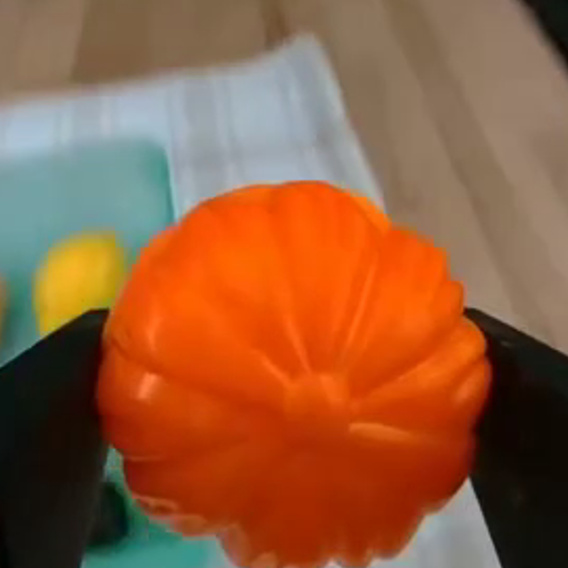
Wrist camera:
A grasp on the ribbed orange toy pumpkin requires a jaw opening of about 47 mm.
